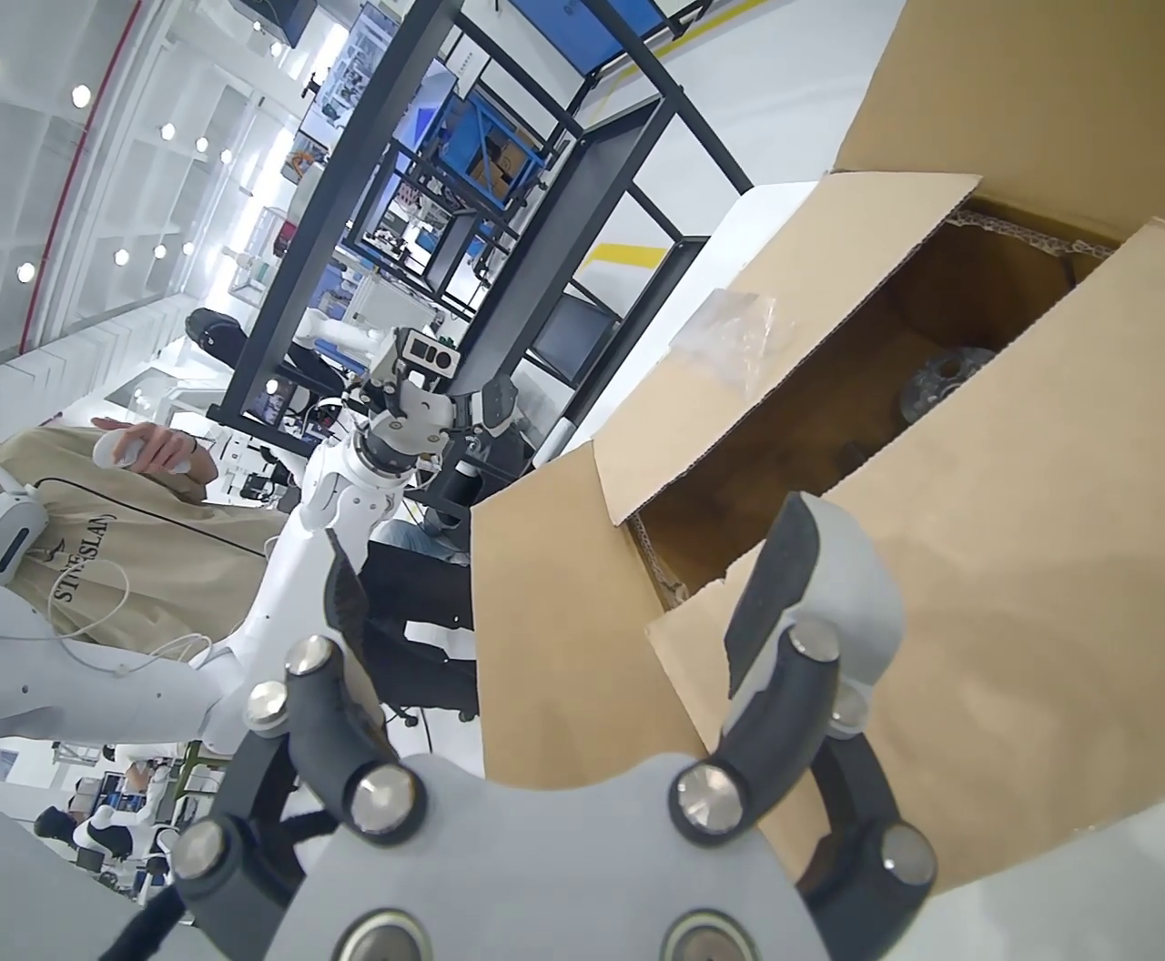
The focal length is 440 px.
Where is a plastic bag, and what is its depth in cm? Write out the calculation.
Location: (730, 335)
Edge pixels: (709, 373), (757, 295)
Apparent size = √((757 − 709)² + (373 − 295)²) = 92 px
Actual size ≈ 5.4 cm
Distance from the camera = focal length × actual size / apparent size = 440 × 5.4 / 92 = 25.8 cm
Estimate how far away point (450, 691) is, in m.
0.952
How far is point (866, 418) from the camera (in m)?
0.325
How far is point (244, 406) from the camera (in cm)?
62.8
